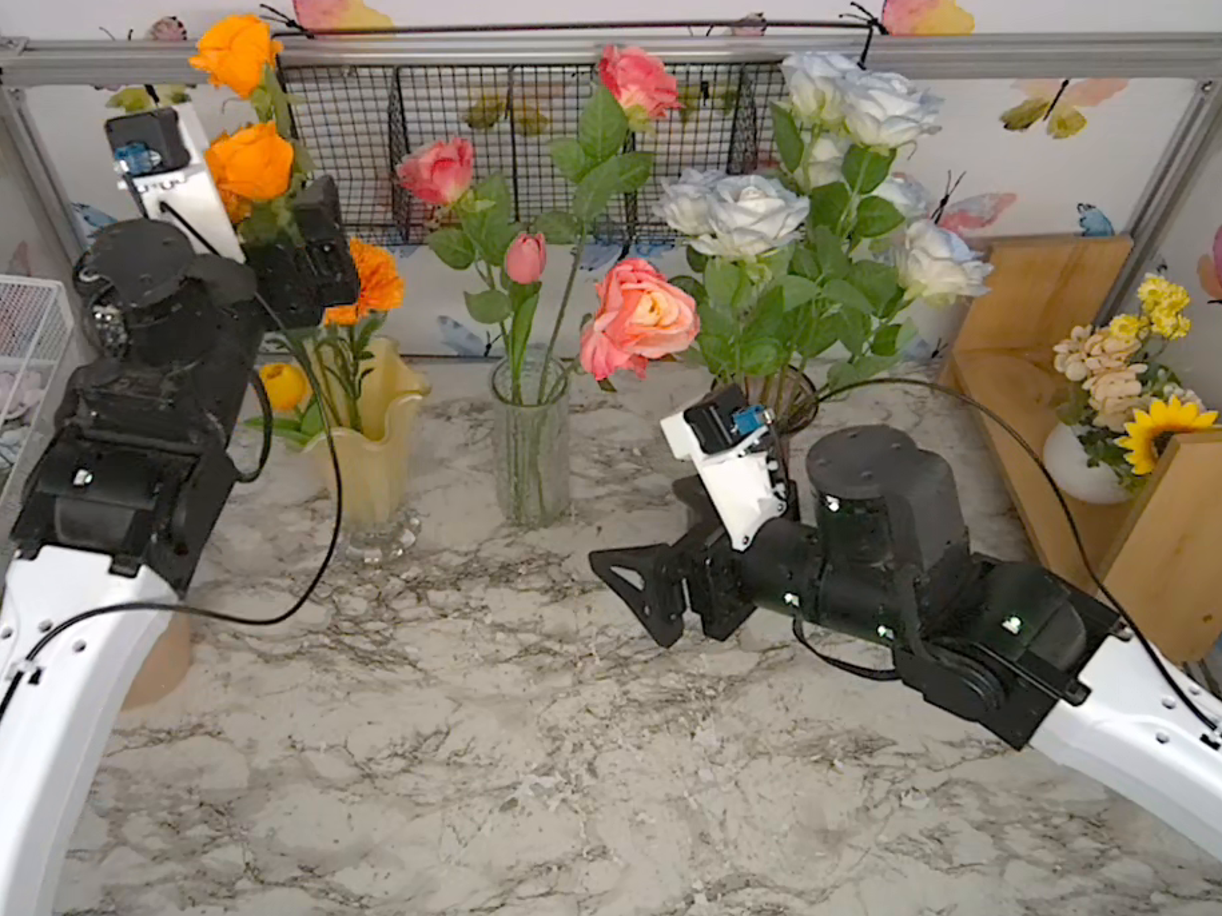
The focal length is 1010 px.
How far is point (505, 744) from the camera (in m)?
0.927
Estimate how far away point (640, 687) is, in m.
0.961
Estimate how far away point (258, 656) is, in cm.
98.4
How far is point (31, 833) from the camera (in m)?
0.409
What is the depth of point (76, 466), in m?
0.484
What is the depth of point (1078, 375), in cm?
91.0
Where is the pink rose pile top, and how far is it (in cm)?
(640, 315), 66.6 cm
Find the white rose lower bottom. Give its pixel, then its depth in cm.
(756, 310), 83.8 cm
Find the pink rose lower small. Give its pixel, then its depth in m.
(524, 258), 0.873 m
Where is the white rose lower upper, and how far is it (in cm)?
(688, 199), 81.3 cm
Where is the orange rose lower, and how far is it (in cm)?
(238, 55), 82.8 cm
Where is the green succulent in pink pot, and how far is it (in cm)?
(155, 684), 96.0 cm
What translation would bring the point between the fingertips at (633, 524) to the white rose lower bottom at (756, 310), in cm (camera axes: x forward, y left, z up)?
14.4, -11.4, 16.8
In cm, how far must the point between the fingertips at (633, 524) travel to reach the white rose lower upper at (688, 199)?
28.5
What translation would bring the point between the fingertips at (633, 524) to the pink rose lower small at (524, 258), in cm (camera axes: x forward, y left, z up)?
18.0, 8.0, 21.8
